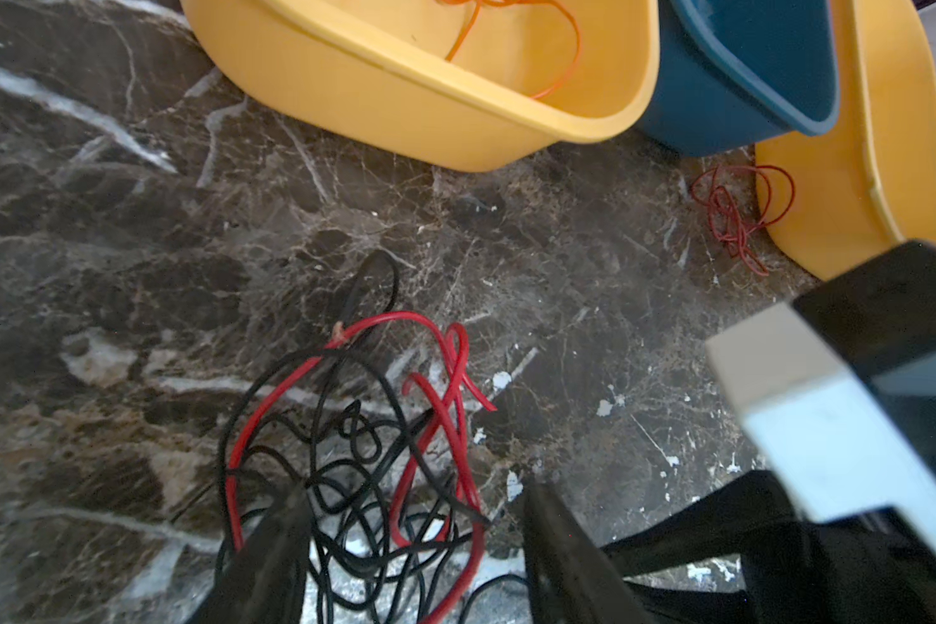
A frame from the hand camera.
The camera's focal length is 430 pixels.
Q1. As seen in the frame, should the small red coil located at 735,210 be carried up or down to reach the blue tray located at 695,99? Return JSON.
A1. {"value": "up"}

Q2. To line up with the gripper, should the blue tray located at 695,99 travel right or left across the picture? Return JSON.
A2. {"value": "left"}

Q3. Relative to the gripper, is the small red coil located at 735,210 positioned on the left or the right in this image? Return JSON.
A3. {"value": "right"}

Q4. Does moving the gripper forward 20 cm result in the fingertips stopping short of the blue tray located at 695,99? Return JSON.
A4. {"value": false}

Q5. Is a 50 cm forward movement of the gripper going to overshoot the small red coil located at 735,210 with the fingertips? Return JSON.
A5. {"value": true}

